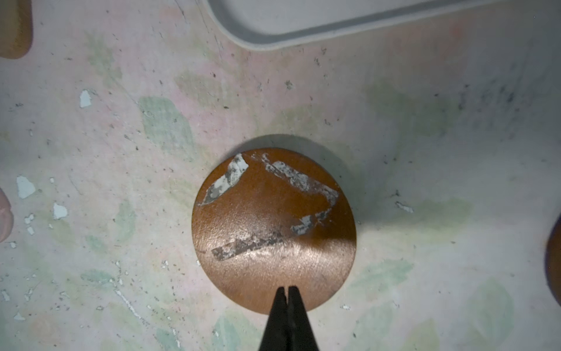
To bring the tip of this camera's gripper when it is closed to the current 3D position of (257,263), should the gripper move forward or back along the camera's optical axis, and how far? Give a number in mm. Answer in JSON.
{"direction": "forward", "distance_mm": 34}

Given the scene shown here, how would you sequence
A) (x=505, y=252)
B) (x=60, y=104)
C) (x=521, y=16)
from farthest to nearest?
1. (x=60, y=104)
2. (x=505, y=252)
3. (x=521, y=16)

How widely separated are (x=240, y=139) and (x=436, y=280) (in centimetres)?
15.4

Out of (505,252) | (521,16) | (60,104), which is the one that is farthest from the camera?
(60,104)

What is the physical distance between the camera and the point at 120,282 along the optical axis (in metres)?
0.171

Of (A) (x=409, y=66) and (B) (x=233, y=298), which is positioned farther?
(B) (x=233, y=298)

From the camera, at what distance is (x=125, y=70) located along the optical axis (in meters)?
0.131

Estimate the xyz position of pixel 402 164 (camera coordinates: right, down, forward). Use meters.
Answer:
(0.069, -0.011, 0.117)

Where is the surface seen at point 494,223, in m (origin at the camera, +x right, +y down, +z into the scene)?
(0.123, 0.021, 0.116)

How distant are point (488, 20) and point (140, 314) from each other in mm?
305

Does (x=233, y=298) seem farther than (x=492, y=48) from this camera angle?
Yes

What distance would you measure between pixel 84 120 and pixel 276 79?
0.473 feet

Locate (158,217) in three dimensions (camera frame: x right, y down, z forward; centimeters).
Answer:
(-9.7, 2.4, 15.1)

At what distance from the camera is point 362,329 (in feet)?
0.471

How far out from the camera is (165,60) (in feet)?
0.412

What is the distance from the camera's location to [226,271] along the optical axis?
0.134 meters

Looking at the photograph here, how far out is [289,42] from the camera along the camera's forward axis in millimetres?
101

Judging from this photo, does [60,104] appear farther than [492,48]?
Yes

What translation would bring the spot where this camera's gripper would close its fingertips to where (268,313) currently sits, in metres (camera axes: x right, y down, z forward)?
(-0.011, 0.033, 0.043)

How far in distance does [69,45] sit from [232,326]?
22.4 centimetres

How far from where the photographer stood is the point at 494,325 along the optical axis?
5.03 inches

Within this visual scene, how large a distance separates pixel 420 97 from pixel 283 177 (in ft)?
0.283

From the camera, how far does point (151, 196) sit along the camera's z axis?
14.8cm

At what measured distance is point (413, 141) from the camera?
0.114m

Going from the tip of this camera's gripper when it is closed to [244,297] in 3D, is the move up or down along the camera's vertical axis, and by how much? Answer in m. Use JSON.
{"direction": "down", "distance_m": 0.024}

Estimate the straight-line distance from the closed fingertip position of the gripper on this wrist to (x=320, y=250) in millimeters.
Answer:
39
